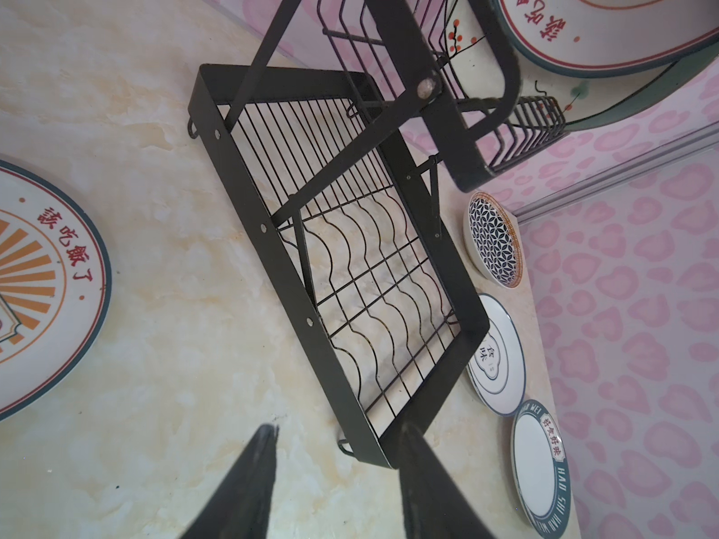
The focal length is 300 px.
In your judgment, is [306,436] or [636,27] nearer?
[636,27]

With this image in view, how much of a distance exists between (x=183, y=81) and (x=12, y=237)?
0.744 ft

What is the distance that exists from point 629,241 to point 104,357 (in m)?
0.96

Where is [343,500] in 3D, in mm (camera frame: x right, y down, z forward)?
(-18, 230, 321)

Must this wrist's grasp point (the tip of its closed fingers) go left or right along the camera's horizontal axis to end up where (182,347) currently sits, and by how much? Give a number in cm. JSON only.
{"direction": "left", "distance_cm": 15.3}

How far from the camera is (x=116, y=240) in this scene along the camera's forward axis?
9.76 inches

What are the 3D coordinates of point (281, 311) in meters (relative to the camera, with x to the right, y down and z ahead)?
(-0.089, 0.044, 0.332)

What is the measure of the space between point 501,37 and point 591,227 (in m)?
0.82

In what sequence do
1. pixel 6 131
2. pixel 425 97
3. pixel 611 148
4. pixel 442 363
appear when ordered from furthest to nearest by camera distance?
pixel 611 148 > pixel 442 363 > pixel 6 131 > pixel 425 97

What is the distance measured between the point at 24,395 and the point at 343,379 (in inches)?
9.15

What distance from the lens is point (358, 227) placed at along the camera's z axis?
439 mm

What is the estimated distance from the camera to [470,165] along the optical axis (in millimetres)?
158

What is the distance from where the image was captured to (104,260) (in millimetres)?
227

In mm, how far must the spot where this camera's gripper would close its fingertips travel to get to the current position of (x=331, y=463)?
272

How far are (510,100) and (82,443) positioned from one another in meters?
0.33

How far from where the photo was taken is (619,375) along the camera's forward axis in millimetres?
689

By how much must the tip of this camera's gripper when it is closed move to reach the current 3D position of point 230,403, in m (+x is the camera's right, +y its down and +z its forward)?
(-0.114, 0.067, 0.179)

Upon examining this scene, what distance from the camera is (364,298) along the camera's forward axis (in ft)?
1.36

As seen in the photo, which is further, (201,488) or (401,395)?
(401,395)

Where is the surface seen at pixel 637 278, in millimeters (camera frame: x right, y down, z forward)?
(599, 17, 703)

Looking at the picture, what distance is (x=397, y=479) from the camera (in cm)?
37.4

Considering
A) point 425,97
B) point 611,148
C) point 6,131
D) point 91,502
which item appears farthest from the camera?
point 611,148

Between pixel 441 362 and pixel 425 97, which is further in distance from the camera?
pixel 441 362

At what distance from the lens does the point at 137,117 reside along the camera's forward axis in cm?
28.6

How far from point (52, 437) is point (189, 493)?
0.349 feet

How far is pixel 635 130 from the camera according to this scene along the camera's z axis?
2.171 feet

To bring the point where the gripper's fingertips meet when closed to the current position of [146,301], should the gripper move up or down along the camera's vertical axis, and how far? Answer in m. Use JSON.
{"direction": "up", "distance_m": 0.024}
